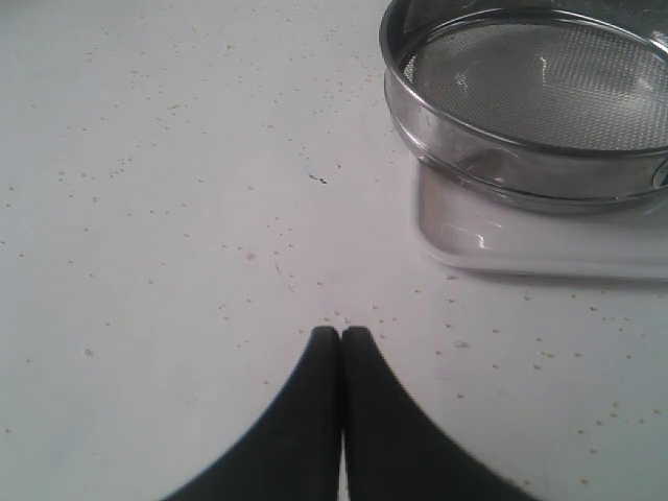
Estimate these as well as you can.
Splitting the photo into two halves along a vertical line through the gripper, is the sieve seen at (534, 99) found in the left or right part? Right.
From the viewpoint of someone looking out from the camera, is the sieve seen at (534, 99) on their right or left? Right.
